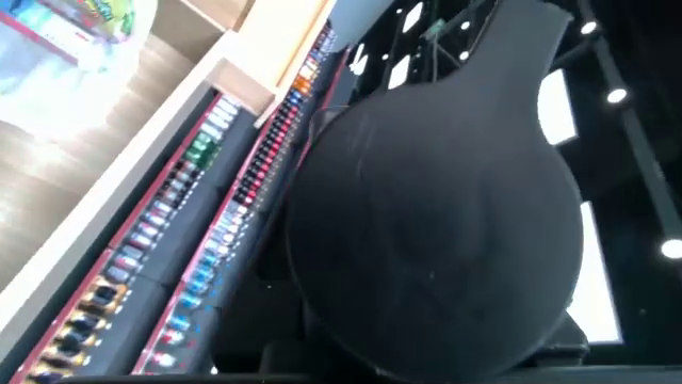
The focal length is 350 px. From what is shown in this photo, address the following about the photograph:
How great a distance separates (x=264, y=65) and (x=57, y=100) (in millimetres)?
638

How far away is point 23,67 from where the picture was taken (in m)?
0.472

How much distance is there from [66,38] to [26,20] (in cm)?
4.9

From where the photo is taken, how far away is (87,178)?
64.6 cm

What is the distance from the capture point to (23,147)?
0.608m

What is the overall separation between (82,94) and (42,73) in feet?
0.169

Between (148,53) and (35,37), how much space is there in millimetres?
390

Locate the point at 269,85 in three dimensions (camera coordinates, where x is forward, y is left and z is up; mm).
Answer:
(955, 190, 287)

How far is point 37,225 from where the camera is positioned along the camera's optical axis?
573mm

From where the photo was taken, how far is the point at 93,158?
26.34 inches

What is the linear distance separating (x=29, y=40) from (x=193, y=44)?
1.447ft

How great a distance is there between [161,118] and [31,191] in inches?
9.61

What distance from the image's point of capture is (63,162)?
0.634m

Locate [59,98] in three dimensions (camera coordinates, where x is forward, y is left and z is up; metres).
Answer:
(0.493, 0.400, 0.131)

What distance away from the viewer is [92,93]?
51.5cm

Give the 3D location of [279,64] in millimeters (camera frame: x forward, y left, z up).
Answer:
(1091, 184, 396)

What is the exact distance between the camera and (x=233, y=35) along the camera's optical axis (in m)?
0.832

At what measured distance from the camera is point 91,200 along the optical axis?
519 millimetres
